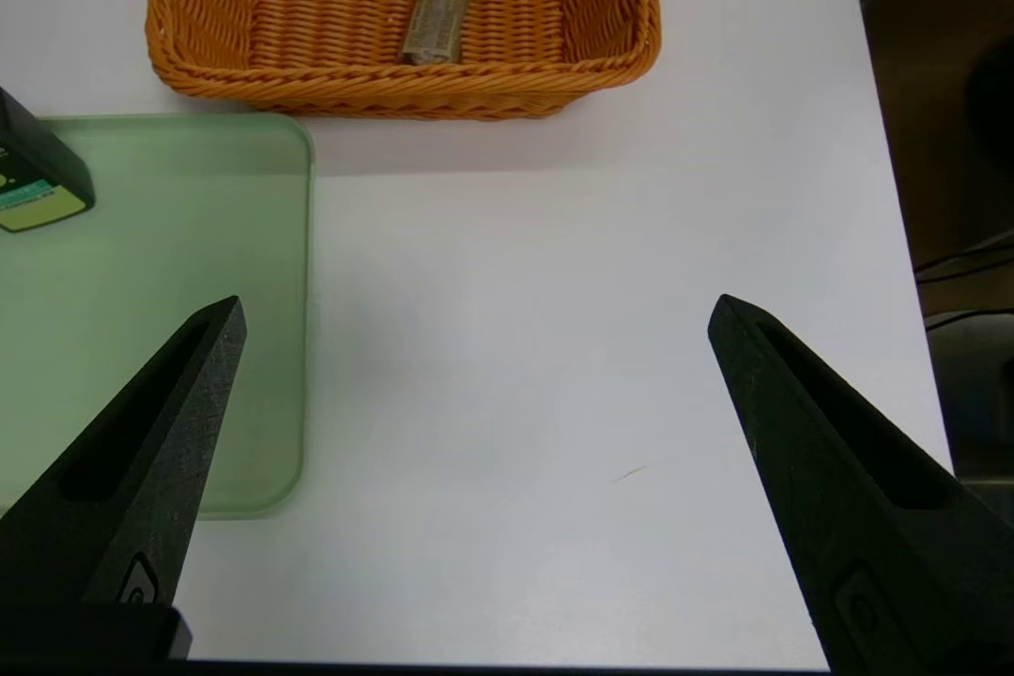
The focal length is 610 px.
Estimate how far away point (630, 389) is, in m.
0.390
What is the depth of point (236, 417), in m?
0.385
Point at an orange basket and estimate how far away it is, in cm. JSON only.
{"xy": [290, 54], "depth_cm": 43.6}
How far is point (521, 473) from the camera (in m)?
0.378
